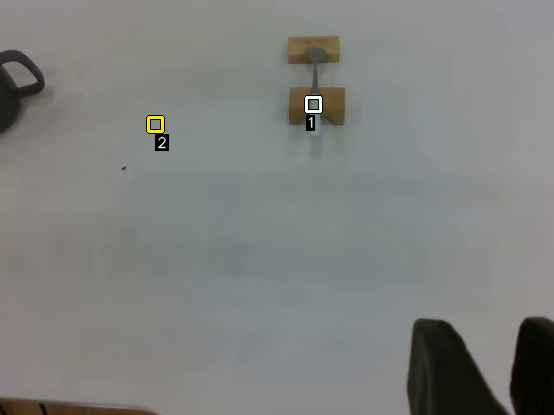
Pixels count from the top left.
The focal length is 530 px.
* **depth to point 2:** 0.608 meters
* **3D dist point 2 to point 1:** 0.184 meters
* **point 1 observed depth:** 0.570 meters
